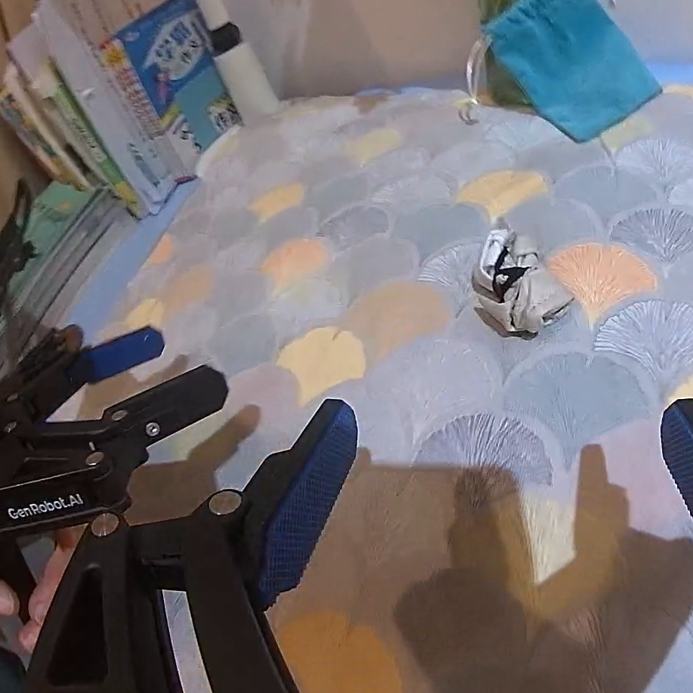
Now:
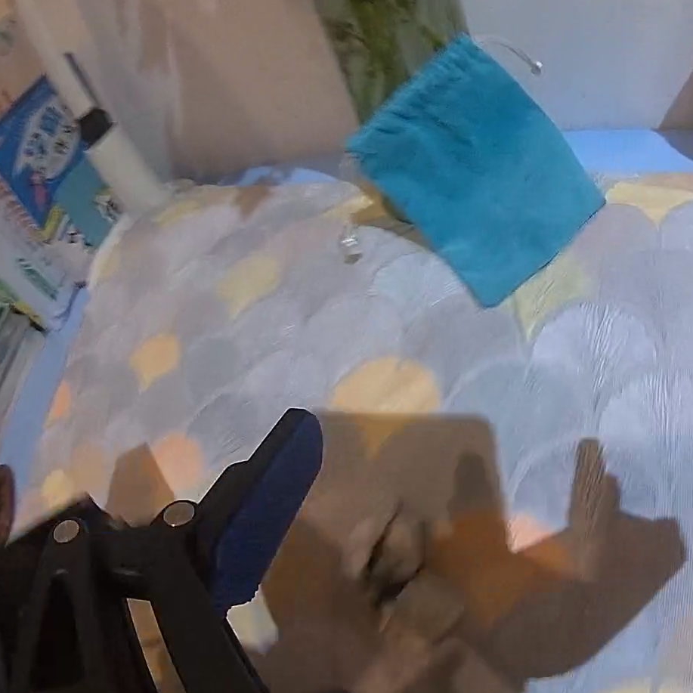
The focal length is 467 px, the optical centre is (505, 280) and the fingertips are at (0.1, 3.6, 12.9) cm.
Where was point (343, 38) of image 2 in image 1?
out of view
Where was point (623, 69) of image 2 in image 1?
[672, 16]
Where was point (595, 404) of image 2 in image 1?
[664, 190]
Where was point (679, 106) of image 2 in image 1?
out of view
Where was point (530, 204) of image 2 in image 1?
[610, 81]
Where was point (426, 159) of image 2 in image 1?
[538, 46]
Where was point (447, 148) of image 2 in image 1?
[553, 41]
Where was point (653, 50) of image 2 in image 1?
out of view
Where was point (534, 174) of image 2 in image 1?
[612, 66]
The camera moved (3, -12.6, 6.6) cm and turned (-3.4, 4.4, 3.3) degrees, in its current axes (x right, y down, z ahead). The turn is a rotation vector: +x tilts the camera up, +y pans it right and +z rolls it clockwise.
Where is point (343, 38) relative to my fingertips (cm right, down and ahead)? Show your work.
Same point in image 1: out of view, so can't triangulate
Depth by eye ≈ 22.1 cm
Right of the camera ≈ -8.9 cm
Down from the camera ≈ -13.4 cm
Offset = (right, down, depth) - fingertips = (-8.9, -13.4, 22.1) - (0.1, 3.6, 12.9) = (-9.0, -17.0, 9.2) cm
Would the fingertips close on that exact spot? no
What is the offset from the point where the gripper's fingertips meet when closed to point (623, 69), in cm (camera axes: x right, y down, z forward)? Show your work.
Same point in image 1: (672, 16)
Lens distortion: too large to triangulate
Depth by eye ≈ 28.2 cm
Right of the camera ≈ 7.9 cm
Down from the camera ≈ -14.1 cm
Offset = (right, down, depth) - fingertips = (7.9, -14.1, 28.2) - (0.1, 3.6, 12.9) = (7.8, -17.7, 15.3) cm
Would the fingertips close on that exact spot? no
